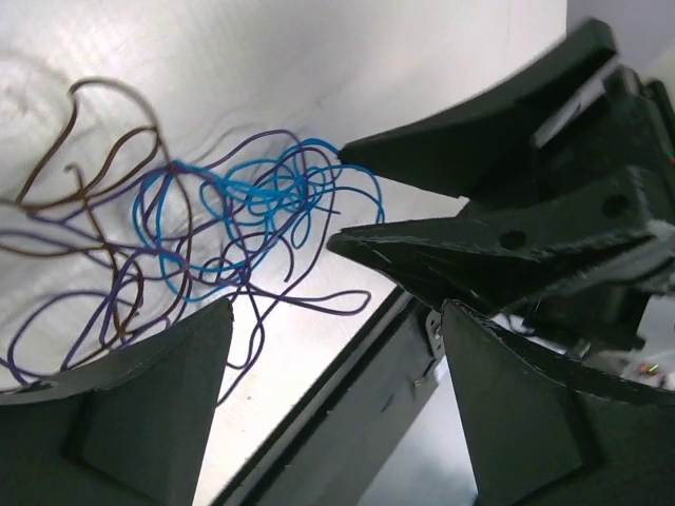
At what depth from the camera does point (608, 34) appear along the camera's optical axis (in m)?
0.156

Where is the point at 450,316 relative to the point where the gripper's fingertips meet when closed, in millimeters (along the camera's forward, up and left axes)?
(-9, -2, -39)

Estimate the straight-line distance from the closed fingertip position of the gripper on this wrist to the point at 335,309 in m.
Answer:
0.145

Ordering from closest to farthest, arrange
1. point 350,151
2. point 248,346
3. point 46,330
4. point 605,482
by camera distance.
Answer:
point 605,482 → point 46,330 → point 350,151 → point 248,346

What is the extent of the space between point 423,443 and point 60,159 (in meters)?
0.448

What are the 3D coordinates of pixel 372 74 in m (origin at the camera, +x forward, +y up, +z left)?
(0.256, 0.115, -0.021)

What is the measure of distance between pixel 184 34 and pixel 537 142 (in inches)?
6.37

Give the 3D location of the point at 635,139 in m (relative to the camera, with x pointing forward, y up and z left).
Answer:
(0.145, 0.042, -0.105)

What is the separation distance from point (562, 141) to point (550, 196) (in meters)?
0.025

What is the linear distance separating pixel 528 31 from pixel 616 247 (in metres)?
0.350

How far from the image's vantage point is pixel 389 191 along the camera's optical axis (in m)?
0.301

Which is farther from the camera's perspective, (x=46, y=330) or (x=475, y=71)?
(x=475, y=71)

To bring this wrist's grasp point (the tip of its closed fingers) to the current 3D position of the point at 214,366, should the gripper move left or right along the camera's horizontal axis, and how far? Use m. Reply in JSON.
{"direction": "left", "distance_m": 0.037}

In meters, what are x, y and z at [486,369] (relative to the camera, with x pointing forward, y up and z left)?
(0.105, -0.028, -0.037)

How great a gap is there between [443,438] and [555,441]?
485 millimetres

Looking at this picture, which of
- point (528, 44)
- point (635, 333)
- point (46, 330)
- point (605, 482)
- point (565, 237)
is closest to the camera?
point (605, 482)

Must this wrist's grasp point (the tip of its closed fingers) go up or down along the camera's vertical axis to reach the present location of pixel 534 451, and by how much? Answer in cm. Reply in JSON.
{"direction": "down", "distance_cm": 2.0}

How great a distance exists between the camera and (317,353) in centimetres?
29.3

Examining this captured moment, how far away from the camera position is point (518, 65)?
1.289 feet

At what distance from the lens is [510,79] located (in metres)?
0.181

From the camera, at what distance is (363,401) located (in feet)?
1.147

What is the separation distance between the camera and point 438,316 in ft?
1.277

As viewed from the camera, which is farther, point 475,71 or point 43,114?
point 475,71

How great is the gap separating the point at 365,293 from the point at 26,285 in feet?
0.694

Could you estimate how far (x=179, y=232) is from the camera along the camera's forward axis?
0.632ft

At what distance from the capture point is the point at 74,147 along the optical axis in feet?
0.501
